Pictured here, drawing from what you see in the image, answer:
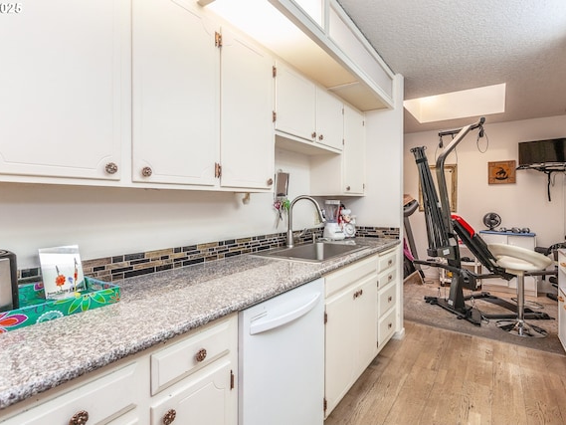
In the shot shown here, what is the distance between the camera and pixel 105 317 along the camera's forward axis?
909mm

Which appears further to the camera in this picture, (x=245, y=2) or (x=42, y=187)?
(x=245, y=2)

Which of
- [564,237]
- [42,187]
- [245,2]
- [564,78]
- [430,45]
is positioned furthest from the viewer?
[564,237]

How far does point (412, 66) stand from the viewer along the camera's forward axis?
8.54ft

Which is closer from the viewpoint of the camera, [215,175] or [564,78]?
[215,175]

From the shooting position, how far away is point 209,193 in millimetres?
1786

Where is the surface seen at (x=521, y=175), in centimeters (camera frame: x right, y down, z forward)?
(337, -52, 422)

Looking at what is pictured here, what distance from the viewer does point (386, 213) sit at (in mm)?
2770

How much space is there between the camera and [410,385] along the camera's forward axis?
6.62 feet

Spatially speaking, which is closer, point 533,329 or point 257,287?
point 257,287

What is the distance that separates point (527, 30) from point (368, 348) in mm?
2416

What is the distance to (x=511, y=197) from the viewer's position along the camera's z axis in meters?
4.29

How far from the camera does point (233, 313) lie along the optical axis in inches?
41.0

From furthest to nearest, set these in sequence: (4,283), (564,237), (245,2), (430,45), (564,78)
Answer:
(564,237) → (564,78) → (430,45) → (245,2) → (4,283)

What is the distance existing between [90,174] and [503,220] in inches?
200

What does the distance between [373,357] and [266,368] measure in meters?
1.30

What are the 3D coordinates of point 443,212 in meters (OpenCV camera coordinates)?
(1.52, 0.00, 2.87)

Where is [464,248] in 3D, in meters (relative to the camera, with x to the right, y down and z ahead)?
(2.70, 0.53, 4.49)

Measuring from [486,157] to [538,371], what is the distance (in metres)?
3.22

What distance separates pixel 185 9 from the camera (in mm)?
1282

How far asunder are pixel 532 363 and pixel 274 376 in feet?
7.35

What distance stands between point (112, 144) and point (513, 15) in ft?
7.92

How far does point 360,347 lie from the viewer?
6.36 feet
